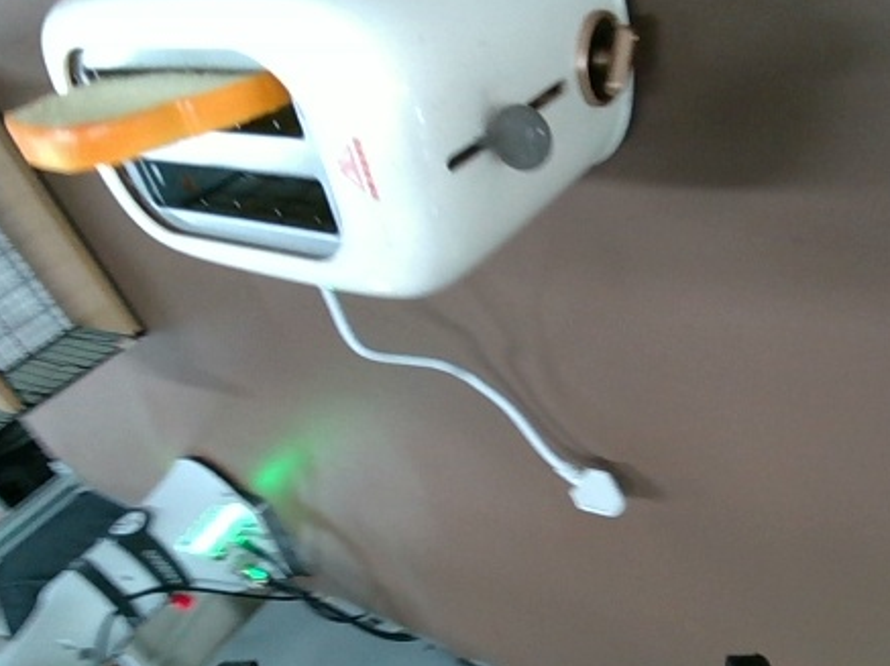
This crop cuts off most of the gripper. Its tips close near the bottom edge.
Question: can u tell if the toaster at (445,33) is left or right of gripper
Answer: left

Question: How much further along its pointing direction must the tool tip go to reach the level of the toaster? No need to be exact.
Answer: around 13 cm

